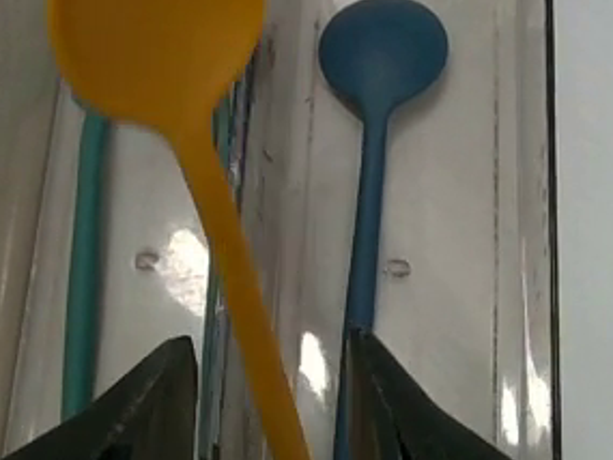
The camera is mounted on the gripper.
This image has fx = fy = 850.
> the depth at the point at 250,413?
around 23.0 cm
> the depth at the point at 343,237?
around 26.5 cm
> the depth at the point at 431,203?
around 26.4 cm
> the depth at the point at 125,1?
around 13.6 cm
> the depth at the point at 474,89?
around 27.3 cm
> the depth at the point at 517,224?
around 25.8 cm
